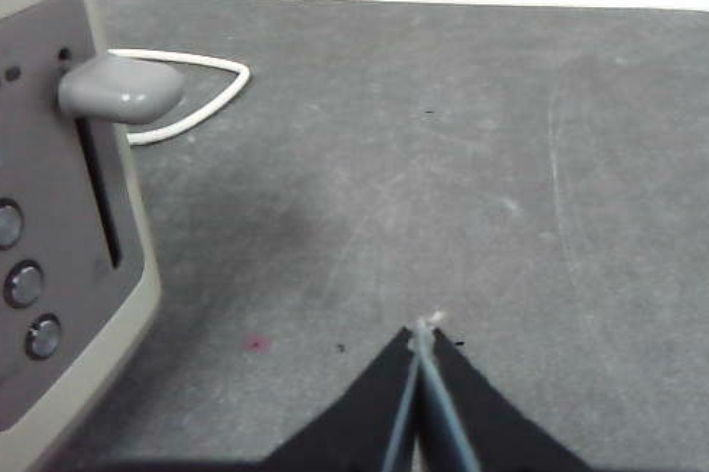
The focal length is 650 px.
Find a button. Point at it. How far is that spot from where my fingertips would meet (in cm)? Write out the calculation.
Where the fingertips would meet: pixel (430, 339), depth ≈ 13.4 cm
Button: pixel (3, 225), depth ≈ 17.8 cm
Forward = object depth - fingertip depth = 17.8 - 13.4 = 4.4 cm
Right of the fingertips ≈ -11.6 cm
Down from the fingertips ≈ -2.3 cm
Distance = sqrt(forward^2 + right^2 + down^2) = sqrt(4.4^2 + (-11.6)^2 + (-2.3)^2) = 12.6 cm
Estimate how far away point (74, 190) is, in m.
0.204
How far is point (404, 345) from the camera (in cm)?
11.6
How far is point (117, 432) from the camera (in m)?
0.249
